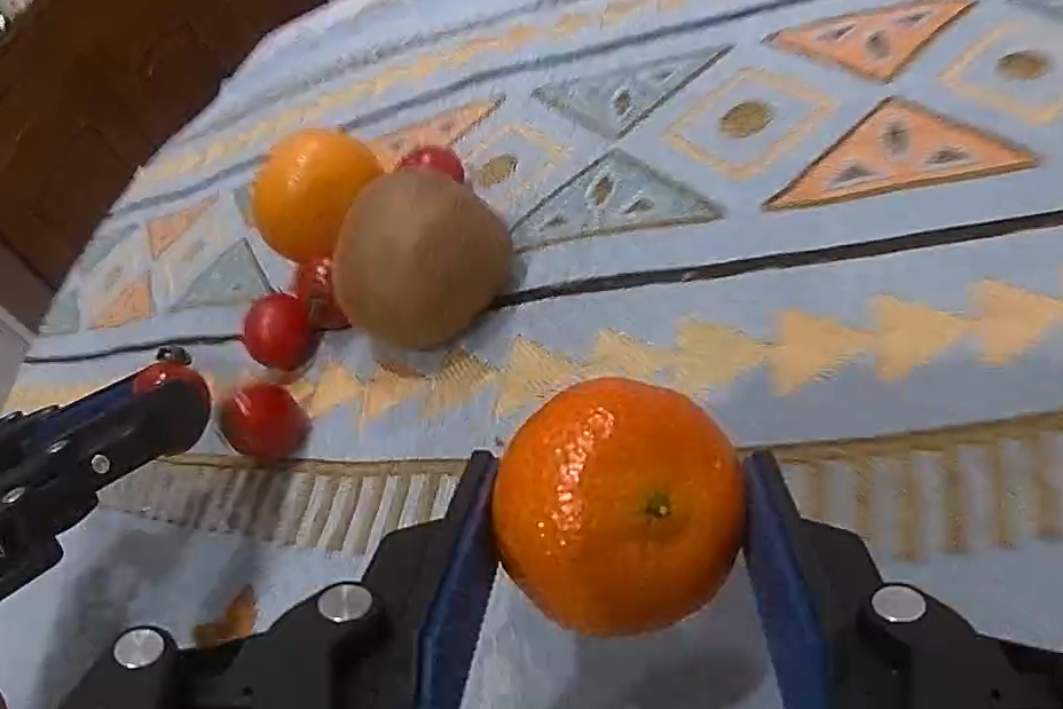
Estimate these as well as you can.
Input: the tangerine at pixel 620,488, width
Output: around 39 mm
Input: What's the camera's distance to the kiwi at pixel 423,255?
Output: around 201 mm
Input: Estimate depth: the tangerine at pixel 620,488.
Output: around 99 mm
